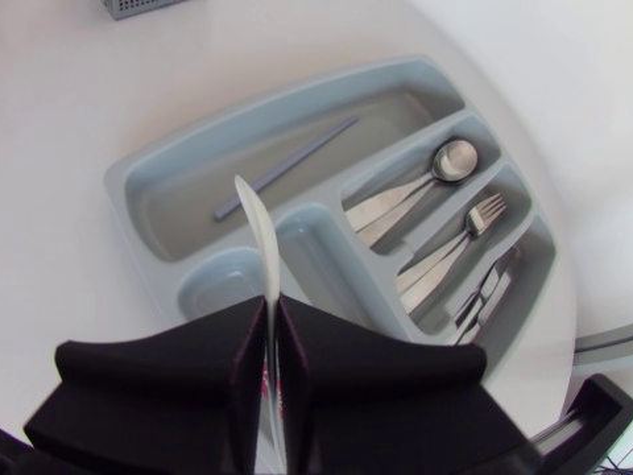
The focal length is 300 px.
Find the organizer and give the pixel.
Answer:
(149, 158)

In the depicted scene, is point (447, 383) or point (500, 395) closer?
point (447, 383)

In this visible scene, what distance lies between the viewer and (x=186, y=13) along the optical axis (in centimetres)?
27.5

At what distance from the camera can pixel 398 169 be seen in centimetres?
26.9

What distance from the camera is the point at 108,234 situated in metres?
0.177

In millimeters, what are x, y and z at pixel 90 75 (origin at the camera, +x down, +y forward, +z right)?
(-165, 206, -225)

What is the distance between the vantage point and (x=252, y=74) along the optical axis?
268 mm

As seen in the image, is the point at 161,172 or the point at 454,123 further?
the point at 454,123

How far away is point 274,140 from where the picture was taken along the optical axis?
0.245 m

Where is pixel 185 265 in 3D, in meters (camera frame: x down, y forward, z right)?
(0.017, 0.158, -0.074)

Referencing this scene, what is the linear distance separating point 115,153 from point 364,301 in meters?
0.222

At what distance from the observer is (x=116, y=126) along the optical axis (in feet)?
0.665

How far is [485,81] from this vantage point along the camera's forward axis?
0.469 m

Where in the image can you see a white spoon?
[259, 230]

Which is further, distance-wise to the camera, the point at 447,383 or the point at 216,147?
the point at 216,147

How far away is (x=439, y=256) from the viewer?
0.257 metres

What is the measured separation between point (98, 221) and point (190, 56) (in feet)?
0.650

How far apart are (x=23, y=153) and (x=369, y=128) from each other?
34.2 cm

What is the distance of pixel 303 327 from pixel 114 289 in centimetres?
16.5
